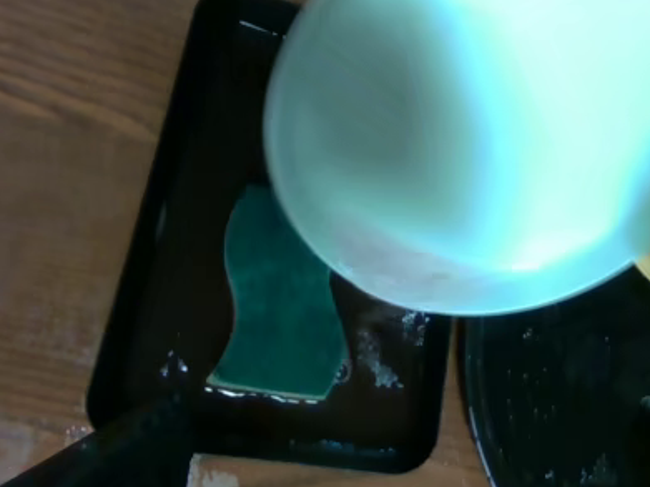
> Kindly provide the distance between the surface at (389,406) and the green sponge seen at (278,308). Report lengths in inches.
Close to 3.7 in.
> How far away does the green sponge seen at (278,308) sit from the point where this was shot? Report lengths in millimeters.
Approximately 334 mm.
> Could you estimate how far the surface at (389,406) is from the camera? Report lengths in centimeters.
The camera is 34.1 cm from the surface at (389,406).
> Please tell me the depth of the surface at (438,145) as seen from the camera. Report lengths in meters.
It's roughly 0.222 m from the lens.
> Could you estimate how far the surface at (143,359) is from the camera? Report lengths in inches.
Roughly 12.8 in from the viewpoint.
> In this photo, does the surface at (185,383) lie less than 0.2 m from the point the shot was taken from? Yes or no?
No
